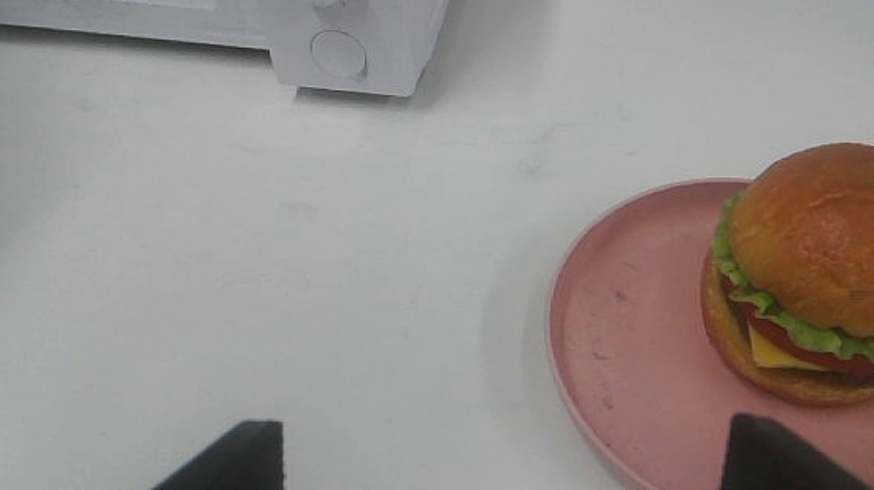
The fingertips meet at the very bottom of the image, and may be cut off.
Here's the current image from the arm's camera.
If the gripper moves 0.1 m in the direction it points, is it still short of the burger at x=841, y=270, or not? Yes.
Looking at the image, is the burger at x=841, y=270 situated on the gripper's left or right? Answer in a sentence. It's right for the burger at x=841, y=270.
